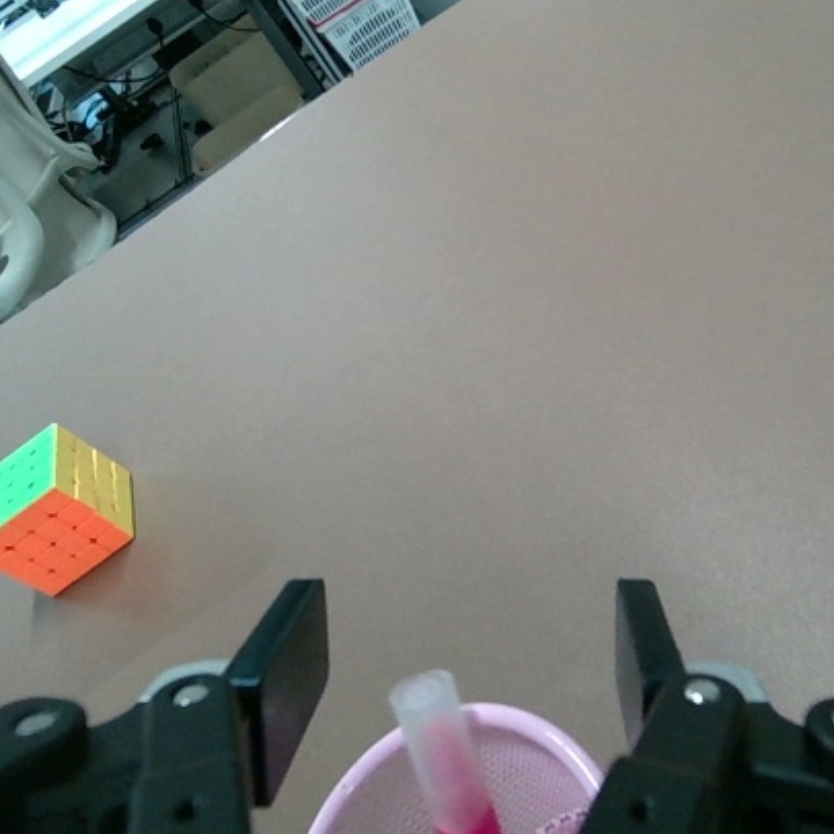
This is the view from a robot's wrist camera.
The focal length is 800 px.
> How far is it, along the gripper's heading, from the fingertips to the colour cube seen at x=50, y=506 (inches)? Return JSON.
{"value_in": 10.2}
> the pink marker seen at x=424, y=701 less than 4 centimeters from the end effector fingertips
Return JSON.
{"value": true}
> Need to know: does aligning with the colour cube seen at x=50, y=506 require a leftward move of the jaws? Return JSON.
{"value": true}
